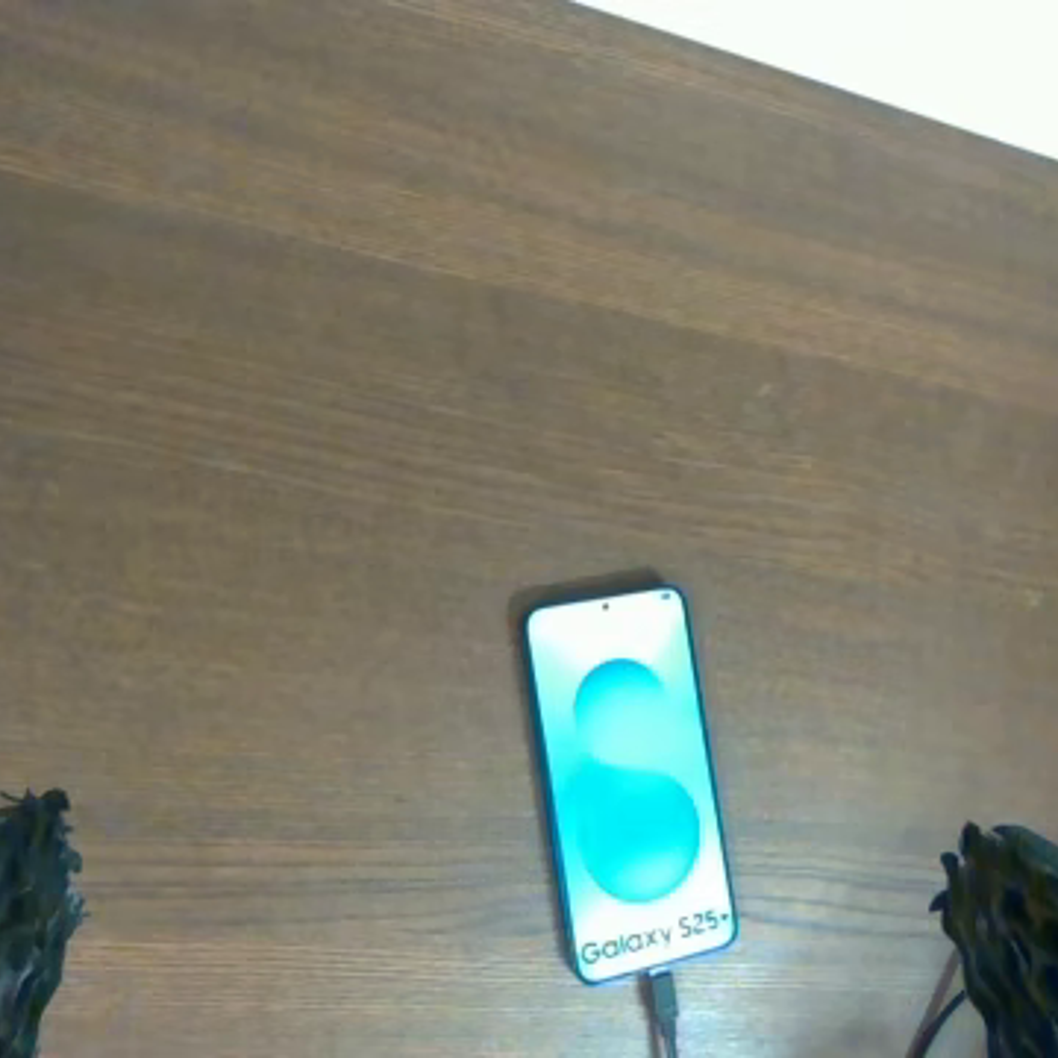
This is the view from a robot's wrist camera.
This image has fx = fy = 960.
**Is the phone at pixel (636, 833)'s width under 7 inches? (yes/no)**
Yes

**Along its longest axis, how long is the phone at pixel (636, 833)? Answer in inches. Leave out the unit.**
6

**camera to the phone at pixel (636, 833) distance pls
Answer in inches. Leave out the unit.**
16

